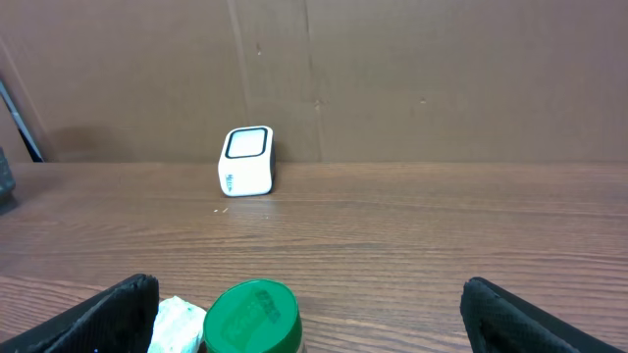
[request] teleop check: sideways distance from claw to the jar at x=251, y=325?
[reply] 4.0cm to the left
[request] The jar at x=251, y=325: how far in front of the fingers, along the direction the hand points?
[reply] 7.9cm
[request] Up or down in my own frame, to aim at the jar at x=251, y=325?
[reply] down
